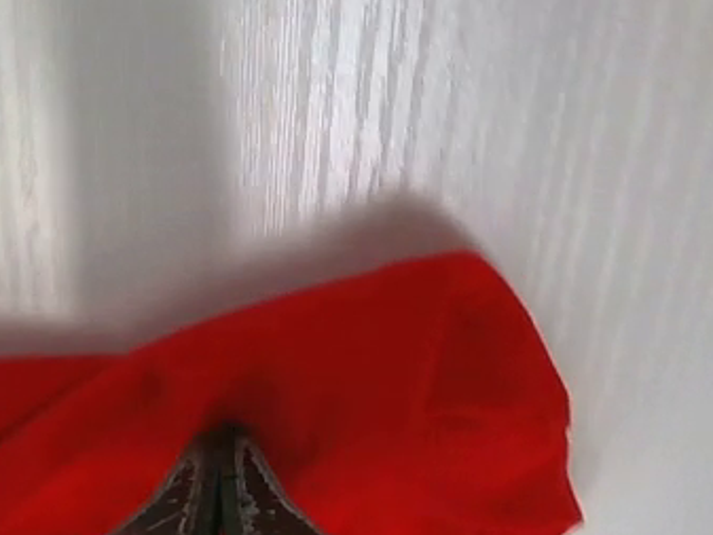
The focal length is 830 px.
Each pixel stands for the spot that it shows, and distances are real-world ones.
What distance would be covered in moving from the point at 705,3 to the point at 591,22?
18 millimetres

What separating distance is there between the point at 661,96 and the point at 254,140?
0.07 metres

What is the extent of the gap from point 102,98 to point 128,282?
0.104ft

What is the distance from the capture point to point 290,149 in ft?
0.44

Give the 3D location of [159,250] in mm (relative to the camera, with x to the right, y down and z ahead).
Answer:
(-33, -3, 137)

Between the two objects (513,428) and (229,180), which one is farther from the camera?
(513,428)

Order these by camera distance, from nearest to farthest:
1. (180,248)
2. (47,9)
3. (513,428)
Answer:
(47,9) < (180,248) < (513,428)

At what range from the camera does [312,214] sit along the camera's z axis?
5.51 inches

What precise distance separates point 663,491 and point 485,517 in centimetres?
4.5

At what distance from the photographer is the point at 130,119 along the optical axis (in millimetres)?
126

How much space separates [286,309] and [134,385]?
3.0 centimetres

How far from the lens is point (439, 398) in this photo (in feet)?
0.51

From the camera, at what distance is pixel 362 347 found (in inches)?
5.86

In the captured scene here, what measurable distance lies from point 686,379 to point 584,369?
0.073 feet

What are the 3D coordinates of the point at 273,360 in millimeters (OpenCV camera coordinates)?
(-15, 17, 147)

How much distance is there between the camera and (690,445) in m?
0.18

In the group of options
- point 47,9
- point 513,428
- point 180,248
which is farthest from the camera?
point 513,428

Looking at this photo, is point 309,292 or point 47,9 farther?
point 309,292

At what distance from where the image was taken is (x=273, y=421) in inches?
5.95

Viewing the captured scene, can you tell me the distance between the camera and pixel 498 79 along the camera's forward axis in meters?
0.14

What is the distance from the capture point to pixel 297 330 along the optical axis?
14.6 centimetres

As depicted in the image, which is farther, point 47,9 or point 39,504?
point 39,504

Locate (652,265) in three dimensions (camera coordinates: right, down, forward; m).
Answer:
(0.053, 0.000, 0.158)
